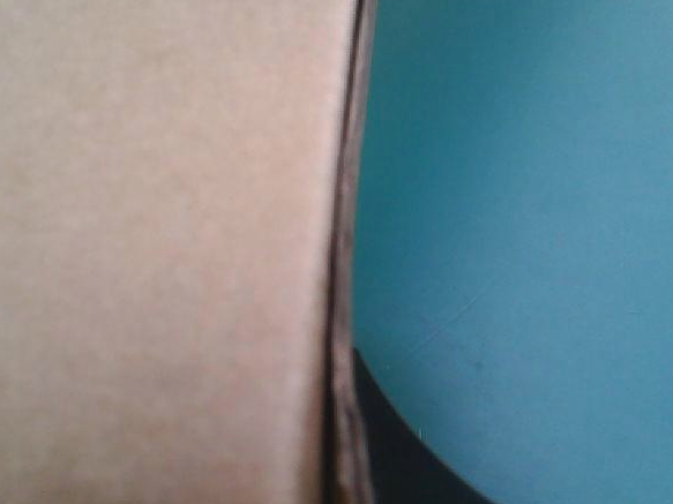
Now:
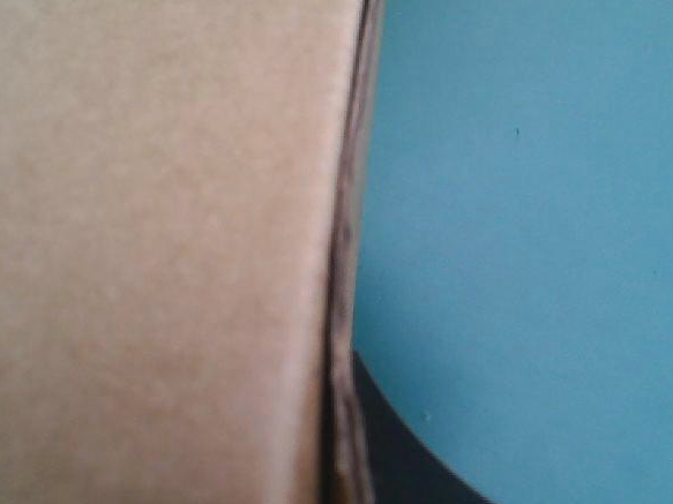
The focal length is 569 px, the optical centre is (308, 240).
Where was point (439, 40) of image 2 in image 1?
[558, 60]
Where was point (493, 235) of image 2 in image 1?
[667, 298]
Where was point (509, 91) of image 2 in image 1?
[664, 112]
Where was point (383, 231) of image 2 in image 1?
[493, 289]
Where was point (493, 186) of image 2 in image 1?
[657, 229]
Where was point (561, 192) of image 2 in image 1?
out of view
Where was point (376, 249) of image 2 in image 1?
[484, 314]
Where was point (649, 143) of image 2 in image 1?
out of view
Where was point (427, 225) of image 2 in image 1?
[560, 282]
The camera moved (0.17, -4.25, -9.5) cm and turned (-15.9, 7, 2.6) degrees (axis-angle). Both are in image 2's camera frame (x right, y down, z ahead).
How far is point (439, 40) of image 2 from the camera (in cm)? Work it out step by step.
Match in image 1: (558, 60)
Lens distortion: small
With the camera's turn undone = (558, 60) rotated by (15.9, -7, -2.6) degrees = (494, -133)
Disparity in y = -133 - 40 = -173 px
Pixels from centre = -133 - 240 = -373 px
Depth = (focal length * move down - pixels from centre * move ahead) / disparity = (569 * (-4.25) - (-373) * (-9.5)) / (-173) = (-2418.25 - 3543.5) / (-173) = -5961.75 / (-173) = 34.5 cm
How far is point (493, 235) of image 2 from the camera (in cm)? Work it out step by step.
Match in image 1: (667, 298)
Lens distortion: small
With the camera's turn undone = (667, 298) rotated by (15.9, -7, -2.6) degrees = (579, 126)
Disparity in y = 126 - 235 = -109 px
Pixels from centre = 126 - 240 = -114 px
Depth = (focal length * move down - pixels from centre * move ahead) / disparity = (569 * (-4.25) - (-114) * (-9.5)) / (-109) = (-2418.25 - 1083) / (-109) = -3501.25 / (-109) = 32.1 cm
